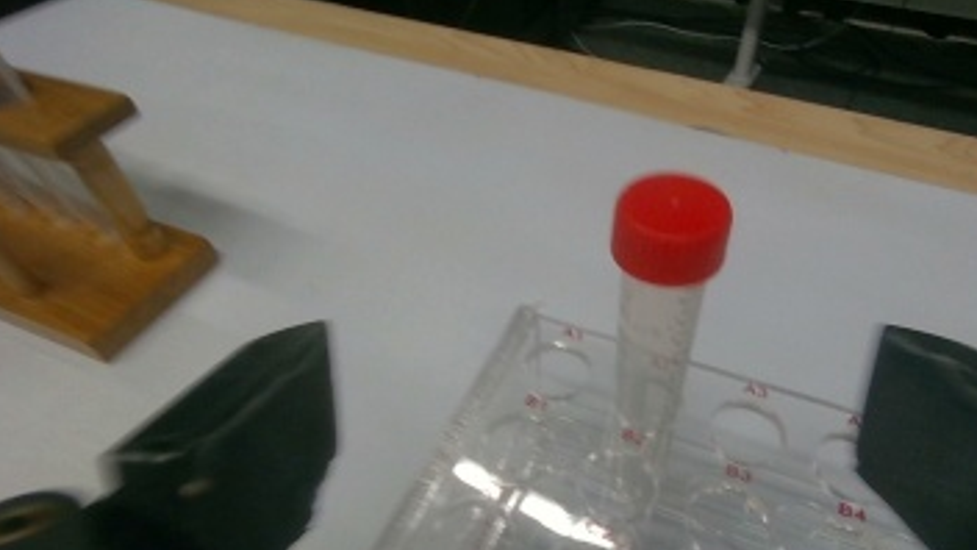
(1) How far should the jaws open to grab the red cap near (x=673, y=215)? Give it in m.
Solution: 0.019 metres
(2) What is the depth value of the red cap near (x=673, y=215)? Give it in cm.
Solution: 10.5 centimetres
